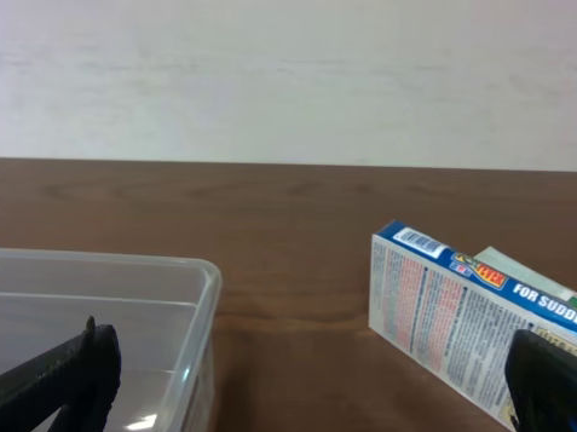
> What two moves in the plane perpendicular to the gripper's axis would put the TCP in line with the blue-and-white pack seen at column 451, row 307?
Right by 8.7 centimeters, down by 8.5 centimeters
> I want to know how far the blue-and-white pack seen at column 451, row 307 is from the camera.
24.8 centimeters
